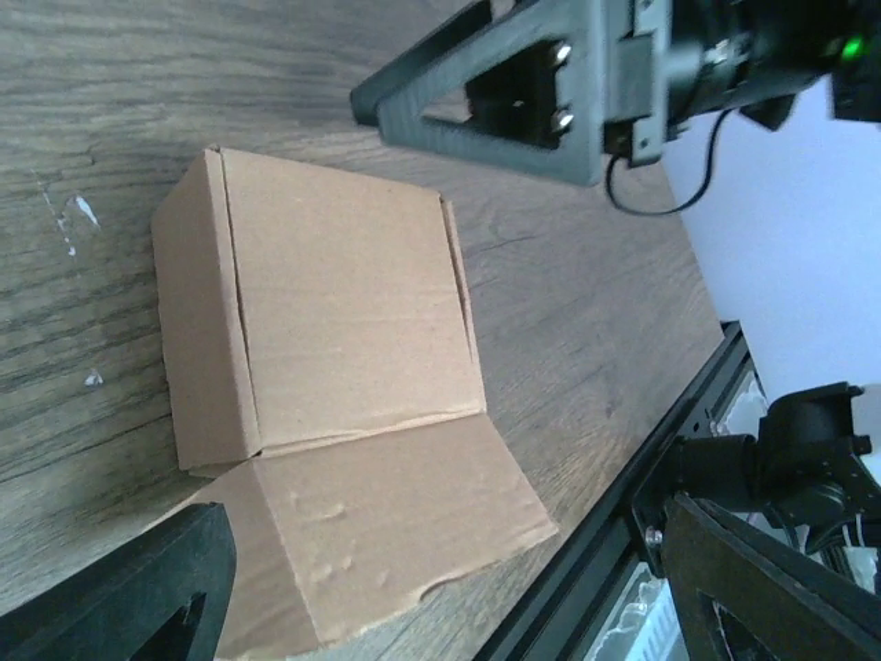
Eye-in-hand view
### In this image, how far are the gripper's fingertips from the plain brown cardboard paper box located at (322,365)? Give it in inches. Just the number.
3.9

